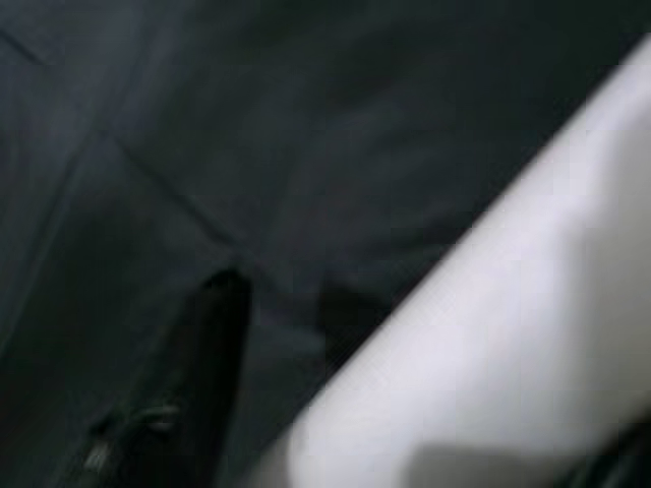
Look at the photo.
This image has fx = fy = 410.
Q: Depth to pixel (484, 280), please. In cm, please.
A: About 7cm
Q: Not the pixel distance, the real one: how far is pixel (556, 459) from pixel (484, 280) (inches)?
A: About 1in
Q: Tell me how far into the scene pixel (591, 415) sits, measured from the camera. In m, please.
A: About 0.06m
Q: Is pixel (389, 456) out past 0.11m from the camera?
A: No
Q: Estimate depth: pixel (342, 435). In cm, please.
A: About 7cm
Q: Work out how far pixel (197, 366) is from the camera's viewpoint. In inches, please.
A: About 3in
